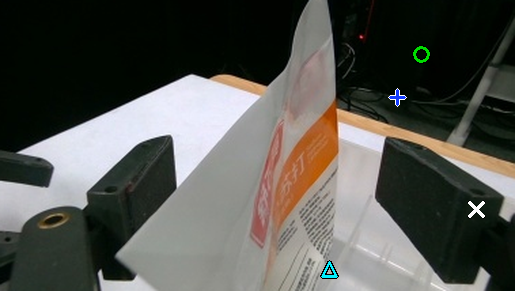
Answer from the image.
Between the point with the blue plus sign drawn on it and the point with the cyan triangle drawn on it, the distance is 1524 millimeters.
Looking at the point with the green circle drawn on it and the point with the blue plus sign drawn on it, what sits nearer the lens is the point with the green circle drawn on it.
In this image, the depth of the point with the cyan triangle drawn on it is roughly 227 millimeters.
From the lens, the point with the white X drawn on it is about 67 millimeters away.
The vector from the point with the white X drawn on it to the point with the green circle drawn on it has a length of 1501 millimeters.
